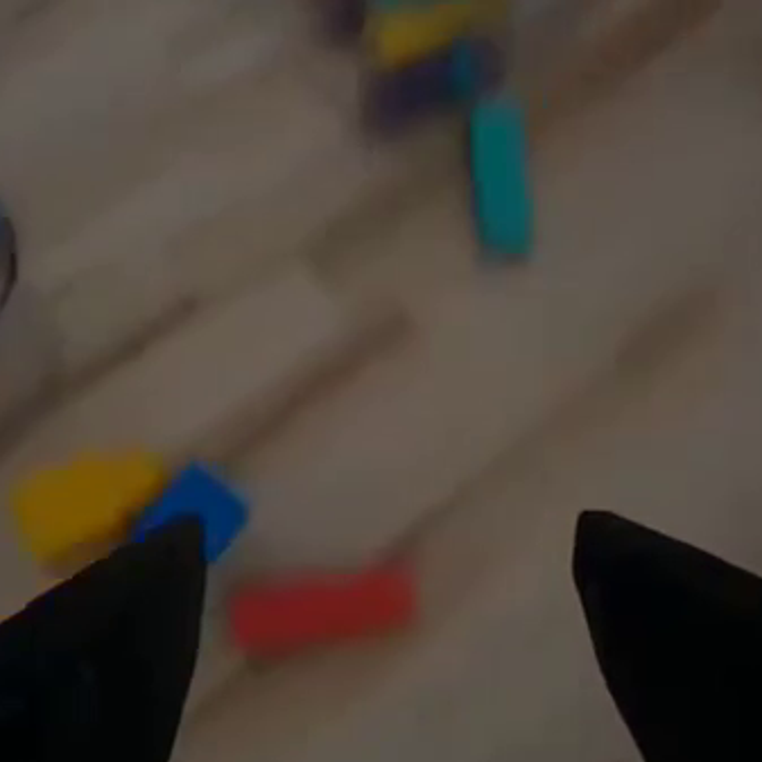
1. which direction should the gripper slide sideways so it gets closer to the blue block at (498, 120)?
right
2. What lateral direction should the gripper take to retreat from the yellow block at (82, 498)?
right
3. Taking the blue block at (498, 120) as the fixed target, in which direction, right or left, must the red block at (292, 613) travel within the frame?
right
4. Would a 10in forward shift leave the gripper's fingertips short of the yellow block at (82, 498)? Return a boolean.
false
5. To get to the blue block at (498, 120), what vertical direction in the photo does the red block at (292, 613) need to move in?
up
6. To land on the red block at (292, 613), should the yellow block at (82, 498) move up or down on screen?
down
